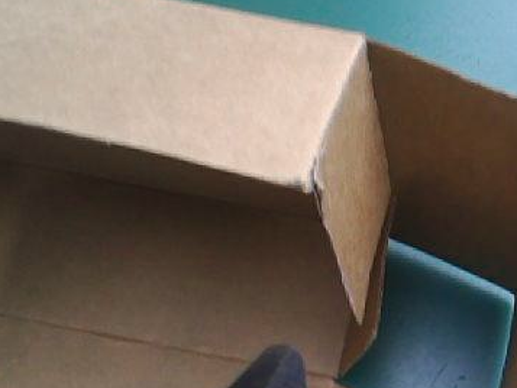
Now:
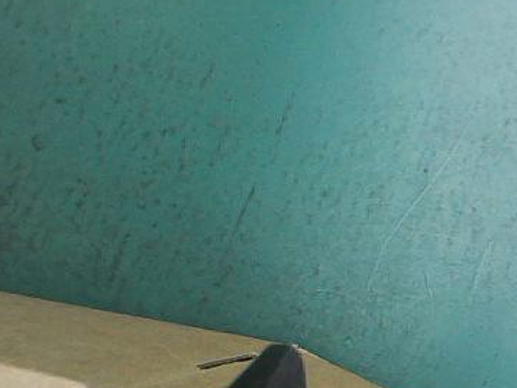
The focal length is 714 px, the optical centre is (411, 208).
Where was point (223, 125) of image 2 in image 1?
hidden
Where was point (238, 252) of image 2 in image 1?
hidden
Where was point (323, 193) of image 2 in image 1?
hidden
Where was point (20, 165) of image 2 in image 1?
hidden
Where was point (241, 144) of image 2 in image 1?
hidden
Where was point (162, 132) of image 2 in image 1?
hidden
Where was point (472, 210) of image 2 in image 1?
hidden
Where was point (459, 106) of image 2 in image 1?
hidden
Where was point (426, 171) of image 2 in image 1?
hidden
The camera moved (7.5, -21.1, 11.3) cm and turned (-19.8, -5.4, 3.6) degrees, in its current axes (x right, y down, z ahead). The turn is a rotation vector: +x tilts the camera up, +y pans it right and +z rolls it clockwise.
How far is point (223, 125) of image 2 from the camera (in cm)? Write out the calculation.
Same point in image 1: hidden, so can't triangulate
Depth by eye ~ 36.9 cm
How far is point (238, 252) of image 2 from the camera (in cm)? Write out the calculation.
Same point in image 1: hidden, so can't triangulate
Depth by eye ~ 35.5 cm
